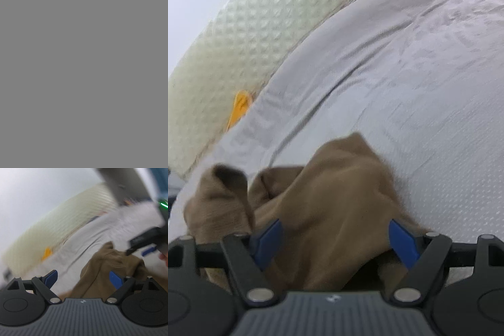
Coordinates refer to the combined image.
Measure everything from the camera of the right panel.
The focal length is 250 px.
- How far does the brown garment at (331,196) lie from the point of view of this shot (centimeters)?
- 21.1 cm
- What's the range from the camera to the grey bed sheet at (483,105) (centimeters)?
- 29.2 cm
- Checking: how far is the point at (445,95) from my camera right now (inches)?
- 14.2 in
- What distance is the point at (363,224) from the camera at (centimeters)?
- 18.2 cm
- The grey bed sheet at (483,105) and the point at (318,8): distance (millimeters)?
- 859 mm
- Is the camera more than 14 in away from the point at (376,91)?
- Yes
